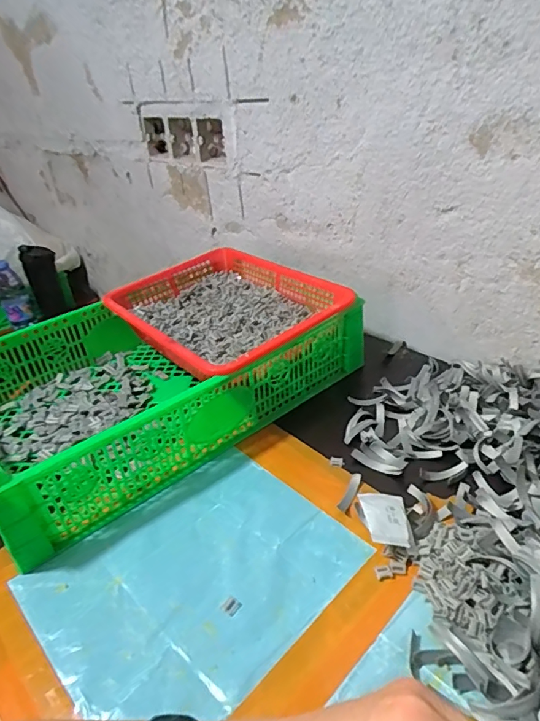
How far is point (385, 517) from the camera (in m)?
0.427
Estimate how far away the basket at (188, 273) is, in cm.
66.8
